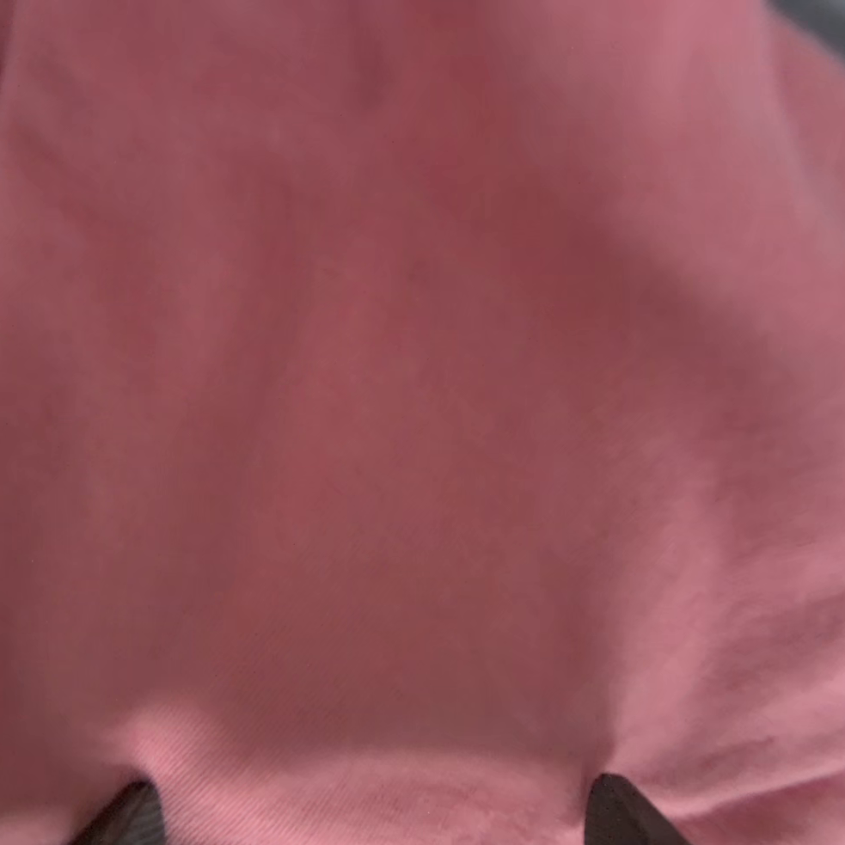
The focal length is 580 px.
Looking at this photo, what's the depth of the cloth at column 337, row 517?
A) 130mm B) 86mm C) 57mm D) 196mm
B
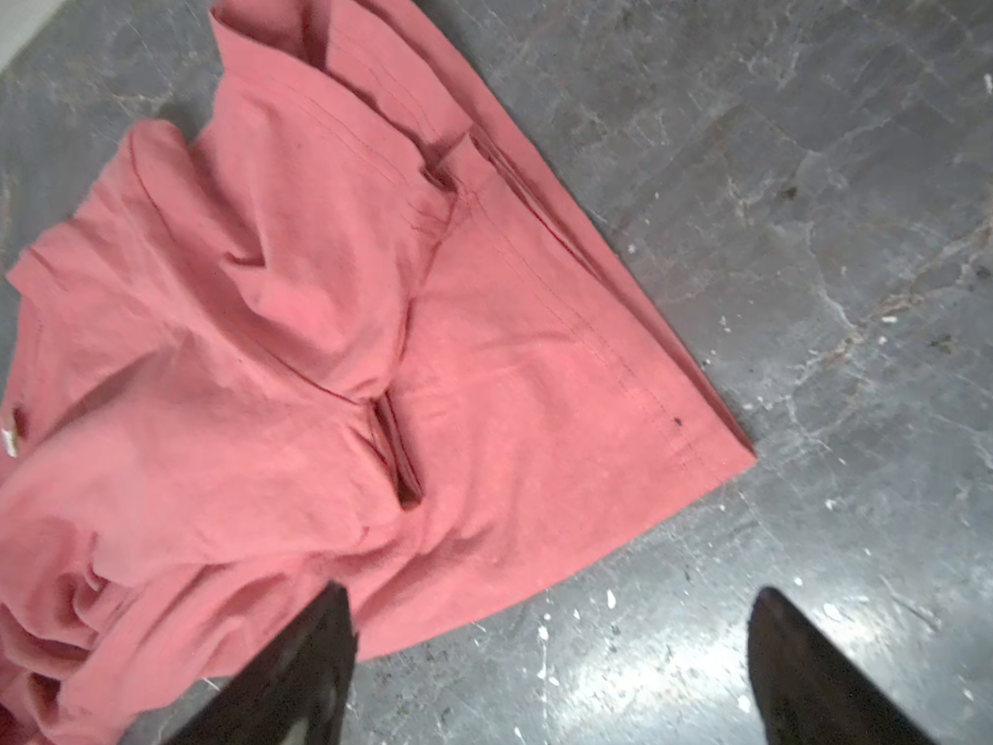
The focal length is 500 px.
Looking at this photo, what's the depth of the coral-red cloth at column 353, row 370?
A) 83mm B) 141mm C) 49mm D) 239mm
D
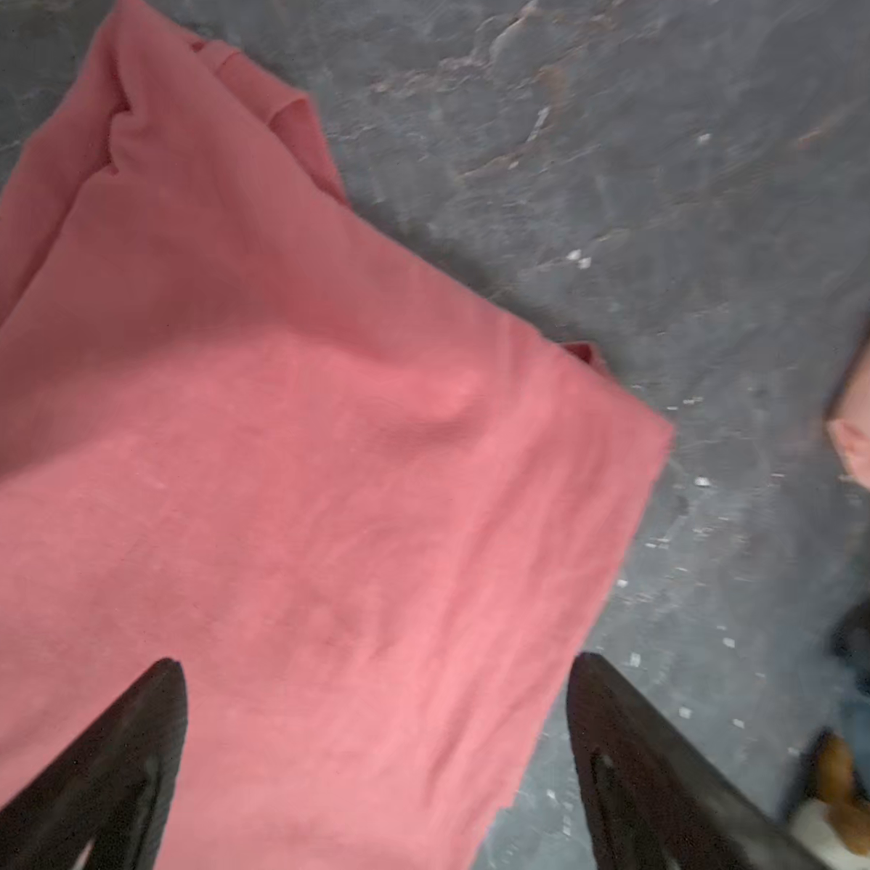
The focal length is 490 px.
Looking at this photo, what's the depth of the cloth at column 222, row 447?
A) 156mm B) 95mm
A
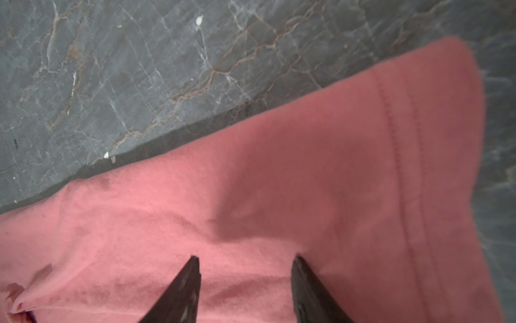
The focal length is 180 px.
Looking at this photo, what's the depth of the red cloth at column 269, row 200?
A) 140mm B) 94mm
B
